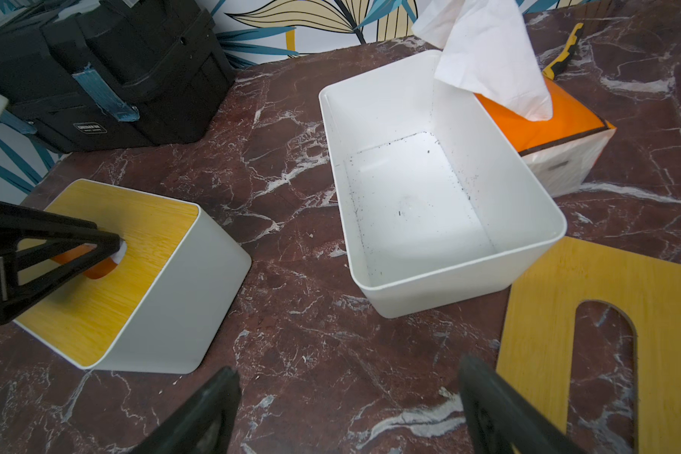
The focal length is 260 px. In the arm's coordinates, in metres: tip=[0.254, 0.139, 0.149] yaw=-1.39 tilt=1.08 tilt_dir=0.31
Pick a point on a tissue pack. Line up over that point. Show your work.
Tissue pack: at (542, 125)
Where the gripper would land: (389, 391)
Offset right in the image ≈ 0.143 m
Offset up in the image ≈ 0.161 m
Image right, in the arm's axes = (cos(yaw), sin(yaw)) = (cos(-1.39), sin(-1.39)) = (0.180, -0.984)
Image up, in the arm's axes = (-sin(yaw), cos(yaw)) = (0.984, 0.180)
Move = offset right * image right + offset up * image up = 0.143 * (0.180, -0.984) + 0.161 * (0.984, 0.180) = (0.184, -0.112) m
Goal = tip + move = (0.254, 0.139) + (0.184, -0.112) = (0.438, 0.027) m
Length of the move = sqrt(0.184^2 + (-0.112)^2) = 0.215 m
Lined up before moving (within 0.02 m)? 0.215 >= 0.02, so no
